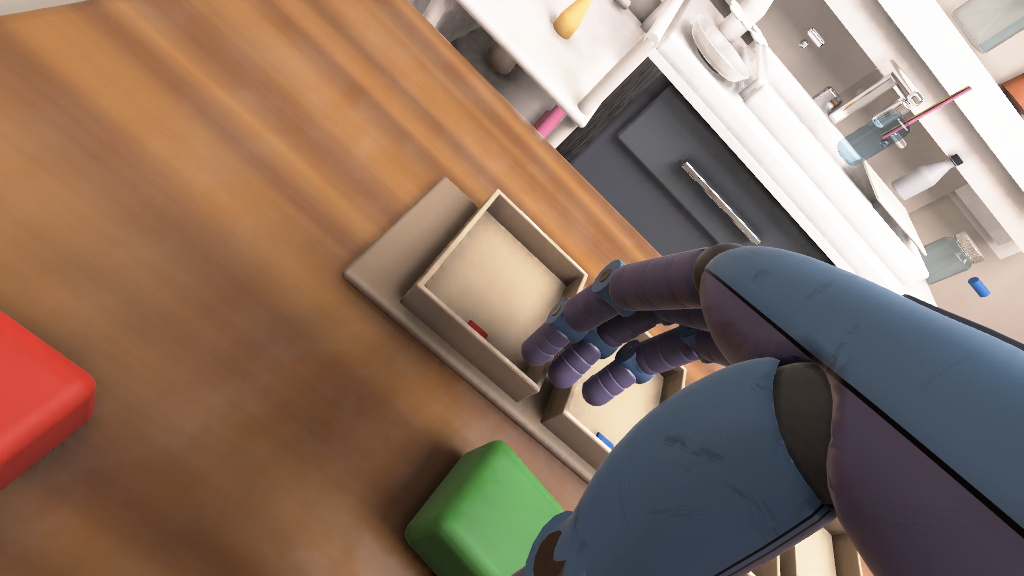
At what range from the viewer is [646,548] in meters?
0.084

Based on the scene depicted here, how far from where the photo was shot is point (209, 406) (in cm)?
16.5

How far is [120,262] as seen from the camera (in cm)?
17.0

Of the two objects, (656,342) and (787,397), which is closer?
(787,397)

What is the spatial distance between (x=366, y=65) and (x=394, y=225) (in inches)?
4.71

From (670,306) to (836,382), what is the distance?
78mm

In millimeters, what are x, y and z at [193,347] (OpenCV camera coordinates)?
(-110, 21, 171)

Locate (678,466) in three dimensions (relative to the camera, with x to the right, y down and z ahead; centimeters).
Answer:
(2.7, 2.9, 8.1)

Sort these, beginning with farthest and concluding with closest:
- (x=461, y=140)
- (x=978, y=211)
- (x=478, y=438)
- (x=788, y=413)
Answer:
(x=978, y=211), (x=461, y=140), (x=478, y=438), (x=788, y=413)

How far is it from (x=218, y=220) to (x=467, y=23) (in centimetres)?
116.3

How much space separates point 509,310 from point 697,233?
1063 millimetres

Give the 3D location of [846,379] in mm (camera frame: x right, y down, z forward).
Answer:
(49, 13, 72)

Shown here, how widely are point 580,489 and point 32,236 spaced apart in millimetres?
237

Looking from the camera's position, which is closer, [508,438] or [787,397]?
[787,397]

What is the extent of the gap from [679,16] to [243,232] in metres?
1.133

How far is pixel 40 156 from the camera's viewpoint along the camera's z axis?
6.70 inches

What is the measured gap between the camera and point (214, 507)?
0.154m

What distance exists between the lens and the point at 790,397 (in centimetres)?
7.7

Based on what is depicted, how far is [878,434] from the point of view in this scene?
64 millimetres

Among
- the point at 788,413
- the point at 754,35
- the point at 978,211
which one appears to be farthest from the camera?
the point at 978,211

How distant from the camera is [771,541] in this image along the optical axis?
7.7 cm

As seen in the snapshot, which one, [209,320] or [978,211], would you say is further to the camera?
[978,211]

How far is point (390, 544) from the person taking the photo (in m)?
0.179
